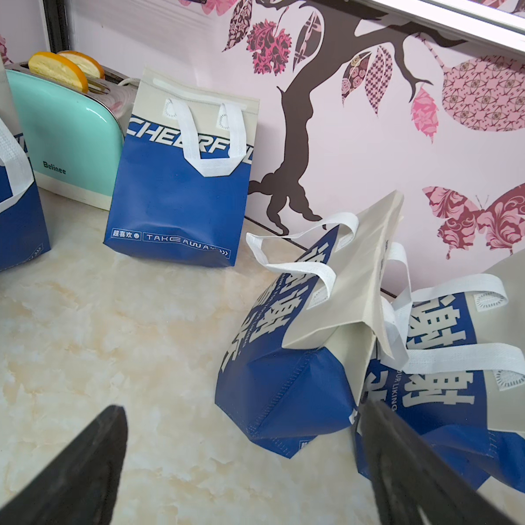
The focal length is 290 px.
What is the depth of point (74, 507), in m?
0.07
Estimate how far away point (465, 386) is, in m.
0.28
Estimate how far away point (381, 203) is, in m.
0.32
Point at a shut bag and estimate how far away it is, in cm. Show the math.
Pixel: (180, 195)
Opposite edges: (121, 158), (248, 184)
Apparent size = √((248 − 121)² + (184 − 158)²) = 130 px
Physical size ≈ 19.1 cm
Depth = focal length × physical size ÷ apparent size = 290 × 19.1 ÷ 130 = 42.6 cm
